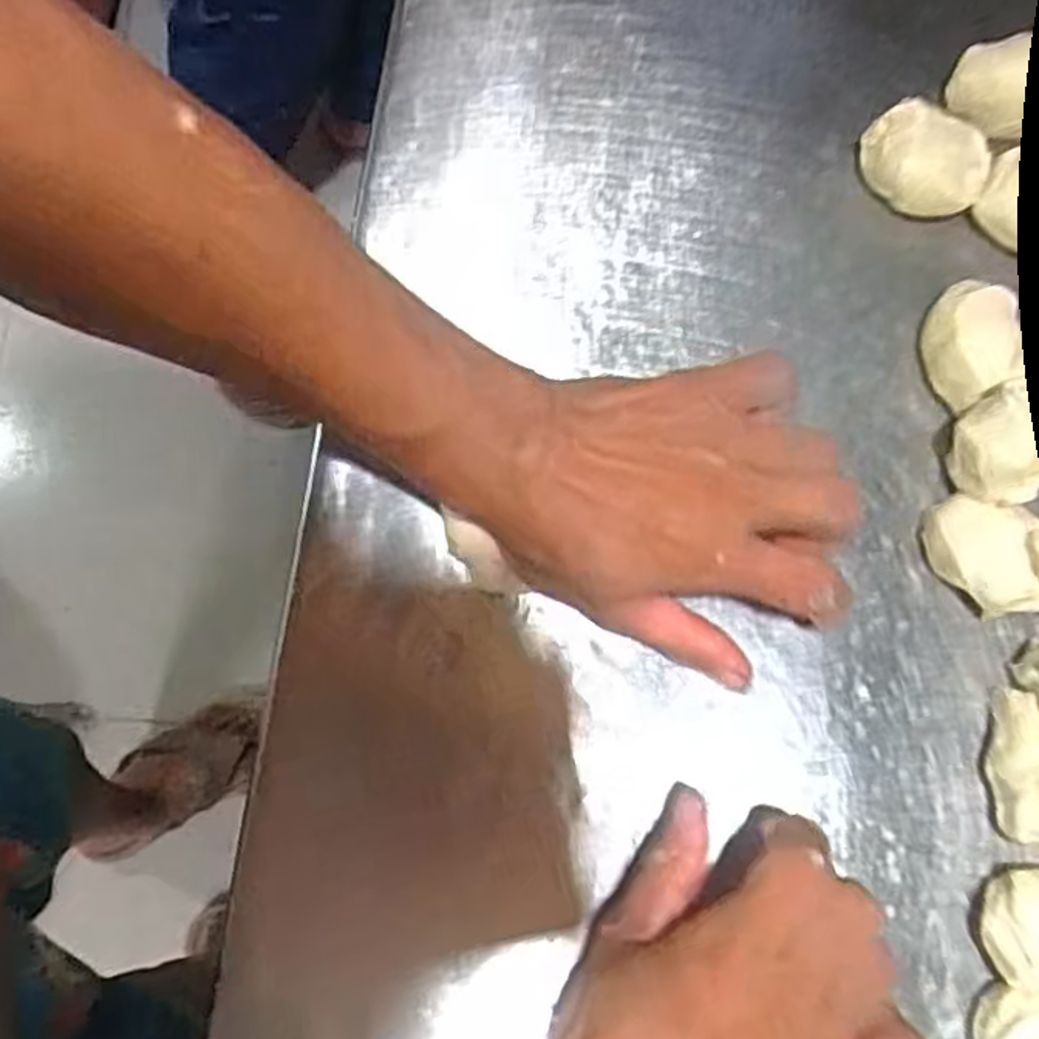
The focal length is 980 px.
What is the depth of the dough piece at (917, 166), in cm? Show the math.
Edge pixels: (857, 156), (993, 156)
Actual size ≈ 5.9 cm
Apparent size = 993 − 857 = 136 px
Distance = focal length × actual size ÷ apparent size = 980 × 5.9 ÷ 136 = 42.5 cm
